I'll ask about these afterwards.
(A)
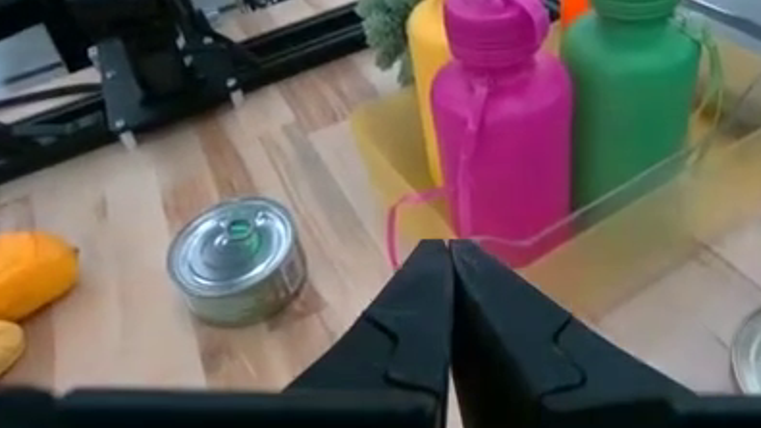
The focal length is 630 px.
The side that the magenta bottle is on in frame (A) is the right.
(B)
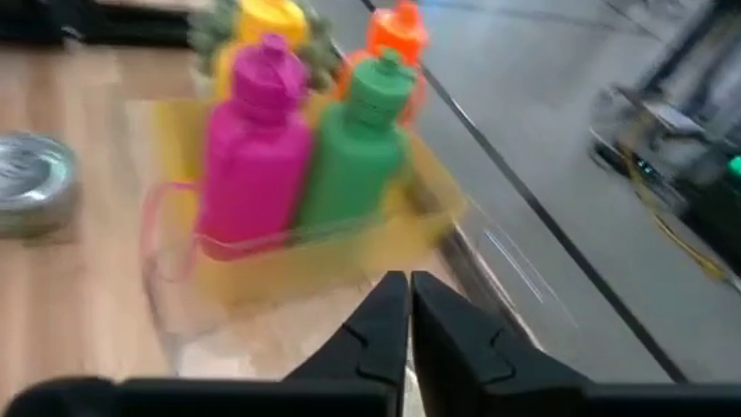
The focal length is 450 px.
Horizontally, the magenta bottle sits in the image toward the left.
